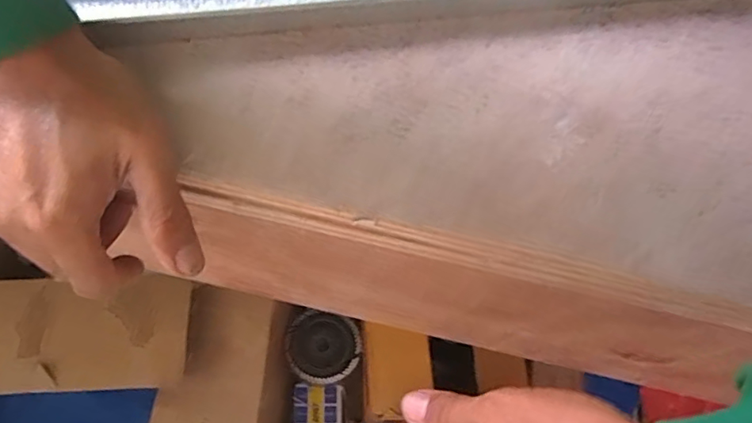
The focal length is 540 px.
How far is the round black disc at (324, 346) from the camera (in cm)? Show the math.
Edge pixels: (285, 346), (362, 346)
Actual size ≈ 12.1 cm
Size in the image = 362 − 285 = 77 px
Depth = focal length × actual size / size in the image = 540 × 12.1 / 77 = 84.9 cm
